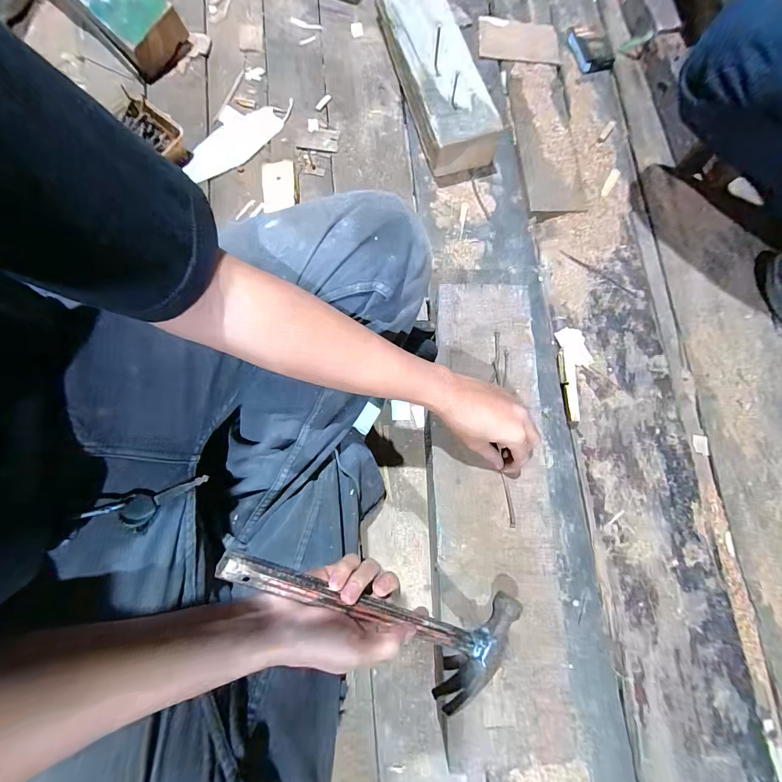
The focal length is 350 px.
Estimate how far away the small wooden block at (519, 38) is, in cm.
66.1
